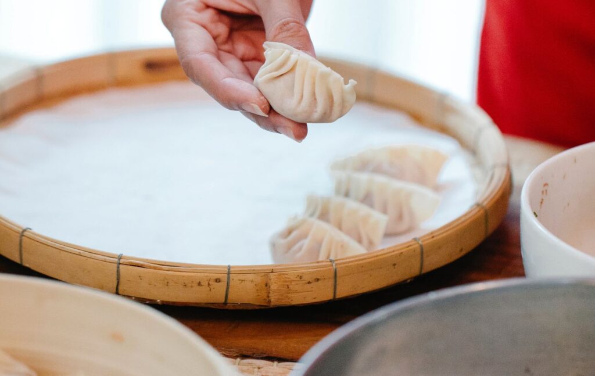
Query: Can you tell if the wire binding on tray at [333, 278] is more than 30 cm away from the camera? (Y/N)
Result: Y.
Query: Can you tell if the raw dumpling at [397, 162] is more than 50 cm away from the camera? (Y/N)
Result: Y.
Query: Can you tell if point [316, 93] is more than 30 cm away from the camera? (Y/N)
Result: Y.
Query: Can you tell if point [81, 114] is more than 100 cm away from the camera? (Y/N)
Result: N.
